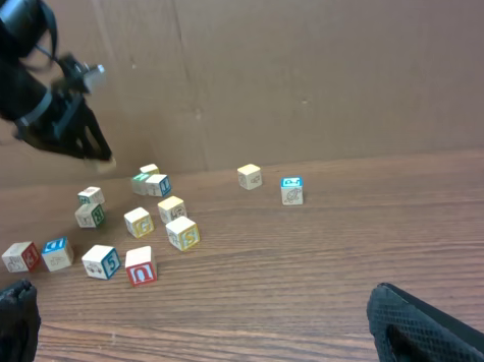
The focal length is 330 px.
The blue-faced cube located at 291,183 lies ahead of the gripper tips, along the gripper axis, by 36.2 centimeters.
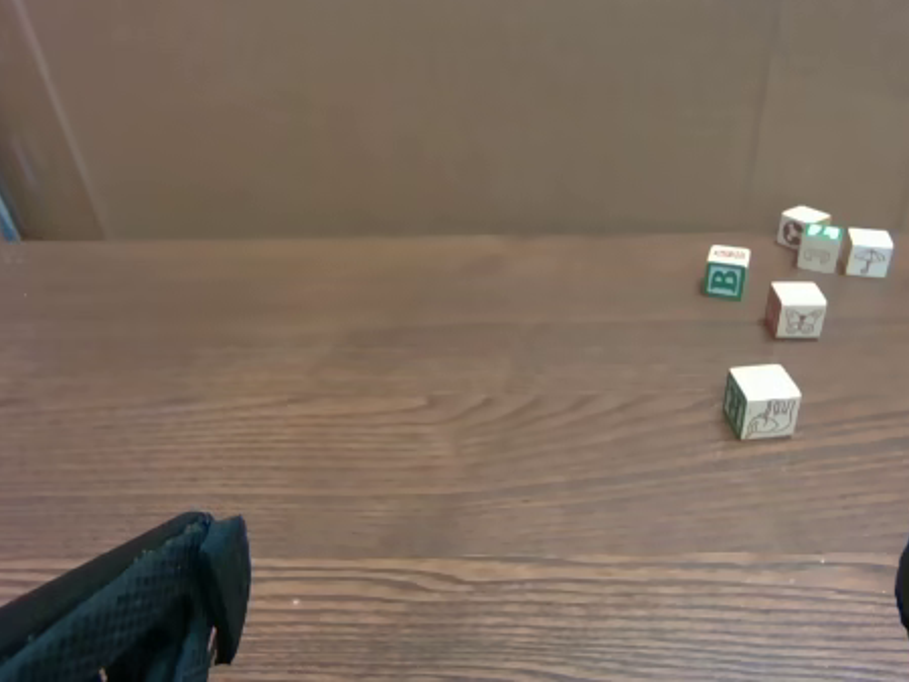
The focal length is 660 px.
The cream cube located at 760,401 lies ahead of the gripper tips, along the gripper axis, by 22.2 centimeters.
